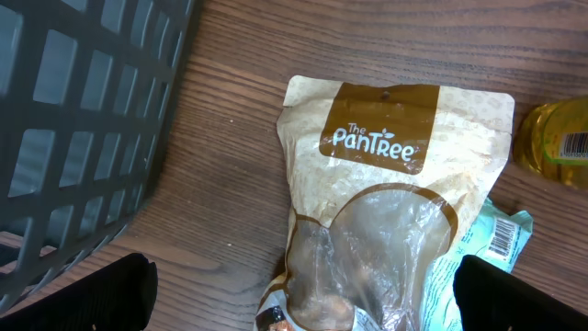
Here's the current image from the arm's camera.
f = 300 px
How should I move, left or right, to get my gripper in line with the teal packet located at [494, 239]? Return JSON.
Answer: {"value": "right"}
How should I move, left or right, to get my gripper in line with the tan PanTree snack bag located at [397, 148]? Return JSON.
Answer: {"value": "right"}
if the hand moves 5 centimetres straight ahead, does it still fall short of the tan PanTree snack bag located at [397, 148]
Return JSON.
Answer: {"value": true}
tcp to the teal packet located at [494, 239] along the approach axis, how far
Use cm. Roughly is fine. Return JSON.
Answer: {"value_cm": 10}
